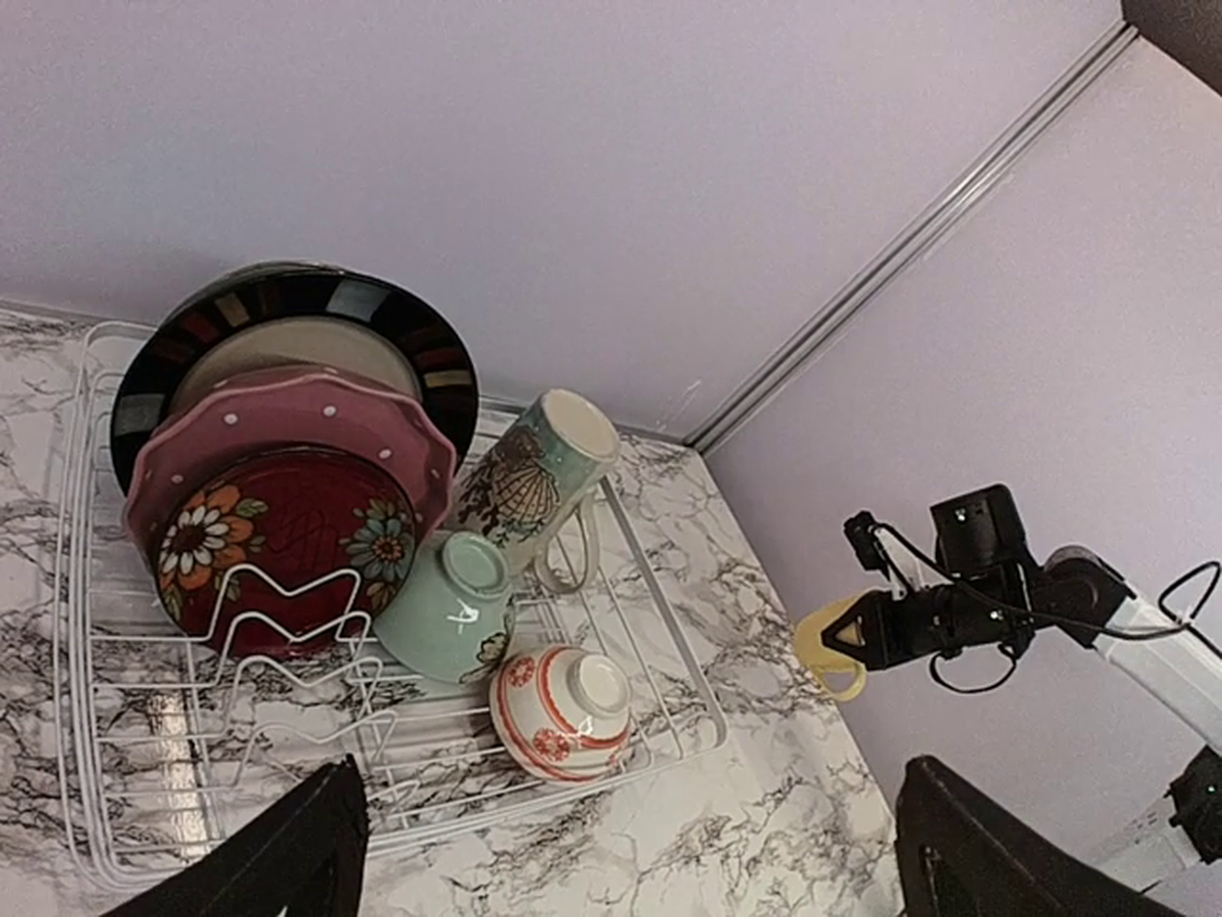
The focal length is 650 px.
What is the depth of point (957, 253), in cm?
76.5
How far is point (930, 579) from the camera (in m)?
0.536
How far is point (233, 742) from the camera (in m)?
0.309
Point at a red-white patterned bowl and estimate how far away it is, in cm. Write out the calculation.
Pixel: (558, 698)
Opposite edges: (491, 713), (629, 713)
Apparent size = 629 - 491 = 138 px
Physical size ~ 9.5 cm
Depth = focal length * physical size / apparent size = 650 * 9.5 / 138 = 44.7 cm
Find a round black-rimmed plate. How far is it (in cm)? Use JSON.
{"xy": [260, 295], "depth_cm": 27.0}
